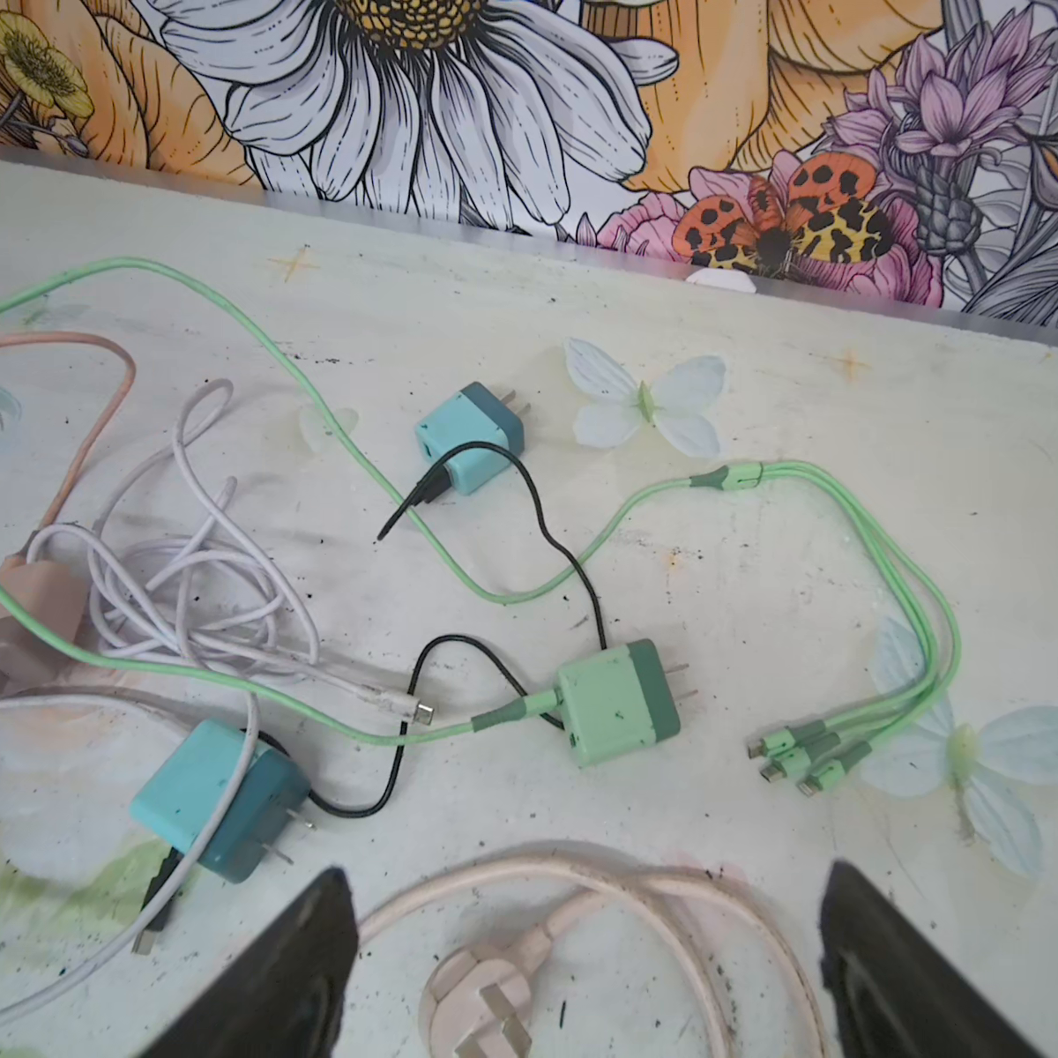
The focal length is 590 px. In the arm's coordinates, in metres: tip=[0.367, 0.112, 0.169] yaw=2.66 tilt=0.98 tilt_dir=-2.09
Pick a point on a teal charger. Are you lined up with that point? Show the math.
Teal charger: pixel (177, 799)
Where the gripper would land if it went straight down: (555, 909)
Error right in the picture ≈ -0.139 m
Error up in the picture ≈ 0.033 m
Picture right, in the arm's axes = (cos(yaw), sin(yaw)) = (cos(2.66), sin(2.66)) = (-0.886, 0.463)
Picture up, in the arm's axes = (-sin(yaw), cos(yaw)) = (-0.463, -0.886)
Move = error right * picture right + error up * picture up = -0.139 * (-0.886, 0.463) + 0.033 * (-0.463, -0.886) = (0.108, -0.094) m
Target = tip + move = (0.367, 0.112) + (0.108, -0.094) = (0.475, 0.018) m
Distance to move = sqrt(0.108^2 + (-0.094)^2) = 0.143 m
Lined up (within 0.02 m)? 0.143 >= 0.02, so no
